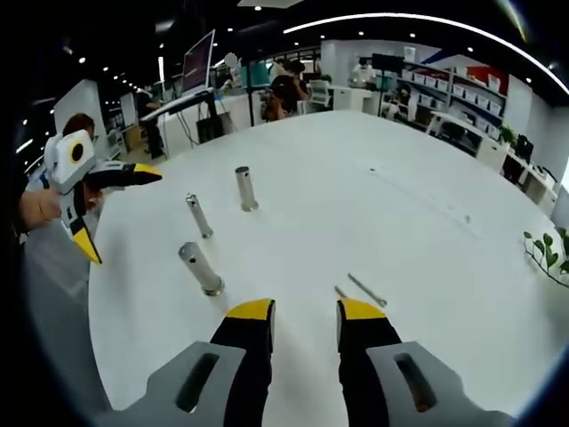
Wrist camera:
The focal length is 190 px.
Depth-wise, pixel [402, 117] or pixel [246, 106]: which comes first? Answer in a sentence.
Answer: Pixel [246, 106] is nearer.
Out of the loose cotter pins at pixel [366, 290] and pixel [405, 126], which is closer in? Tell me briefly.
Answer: Looks like the loose cotter pins at pixel [366, 290].
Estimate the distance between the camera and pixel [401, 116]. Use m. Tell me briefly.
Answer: Maybe 3.40 metres.
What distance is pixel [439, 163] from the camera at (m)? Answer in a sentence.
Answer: It's 0.42 metres away.
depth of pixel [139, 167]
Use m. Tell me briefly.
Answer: 0.19 metres, roughly.
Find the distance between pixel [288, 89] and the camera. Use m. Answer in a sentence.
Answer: I'd estimate 1.98 metres.
